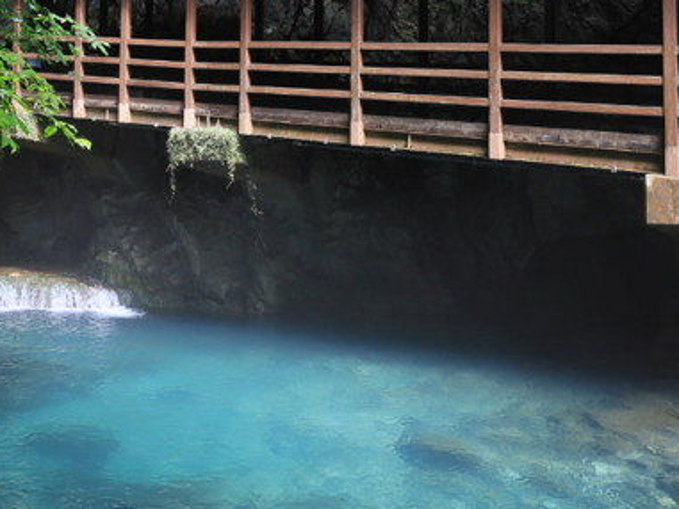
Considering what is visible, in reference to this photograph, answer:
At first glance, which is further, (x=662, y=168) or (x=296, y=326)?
(x=296, y=326)

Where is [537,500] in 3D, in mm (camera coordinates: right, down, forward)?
(1711, 2164, 8918)

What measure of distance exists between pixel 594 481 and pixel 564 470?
0.33 meters

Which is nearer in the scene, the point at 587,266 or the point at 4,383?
the point at 4,383

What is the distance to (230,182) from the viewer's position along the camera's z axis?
14.2m

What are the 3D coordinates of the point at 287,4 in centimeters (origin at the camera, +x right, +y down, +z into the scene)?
(-109, -521, 1897)

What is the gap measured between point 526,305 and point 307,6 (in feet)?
25.0

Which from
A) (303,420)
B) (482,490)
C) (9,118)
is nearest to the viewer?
(9,118)

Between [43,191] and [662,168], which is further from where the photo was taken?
[43,191]

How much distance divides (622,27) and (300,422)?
30.0 feet

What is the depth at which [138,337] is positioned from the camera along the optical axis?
14375 millimetres

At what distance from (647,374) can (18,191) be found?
11.9 m

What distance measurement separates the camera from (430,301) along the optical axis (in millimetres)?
15397

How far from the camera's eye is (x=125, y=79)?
13.9 meters

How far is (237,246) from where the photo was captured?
1567 cm

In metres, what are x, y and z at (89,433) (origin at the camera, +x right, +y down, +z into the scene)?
(-2.73, 1.93, 10.12)

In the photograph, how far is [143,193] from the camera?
1636 centimetres

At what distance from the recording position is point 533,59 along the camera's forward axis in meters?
16.1

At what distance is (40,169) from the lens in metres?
17.7

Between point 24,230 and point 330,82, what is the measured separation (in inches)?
265

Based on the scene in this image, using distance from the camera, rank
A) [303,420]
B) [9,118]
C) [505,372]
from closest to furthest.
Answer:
1. [9,118]
2. [303,420]
3. [505,372]

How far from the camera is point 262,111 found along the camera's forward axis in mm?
13049

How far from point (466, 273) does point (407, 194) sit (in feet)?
5.08
